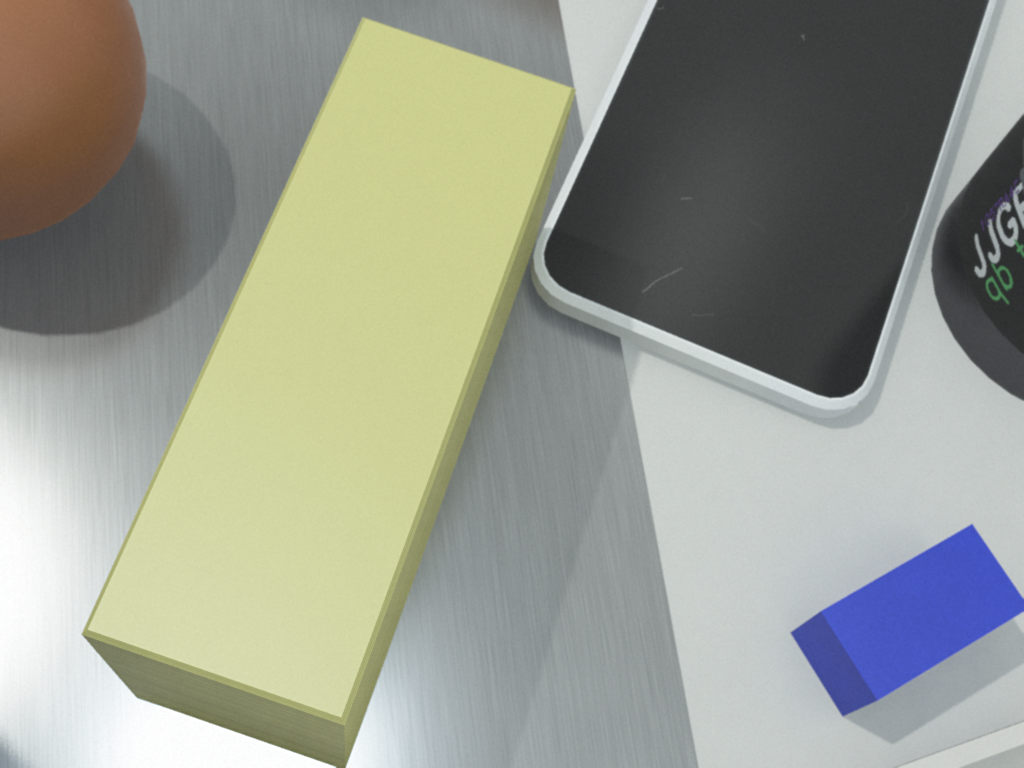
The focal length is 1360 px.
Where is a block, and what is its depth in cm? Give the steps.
Position in the image: (908, 620)
Endpoints: (817, 675), (999, 564)
Size in pixels = sqrt((999 - 817)**2 + (675 - 564)**2) = 213 px
Real size ~ 4.1 cm
Distance = focal length * real size / size in pixels = 1360 * 4.1 / 213 = 26.2 cm
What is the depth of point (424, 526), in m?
0.24
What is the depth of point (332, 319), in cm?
22.3
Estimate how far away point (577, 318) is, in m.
0.29
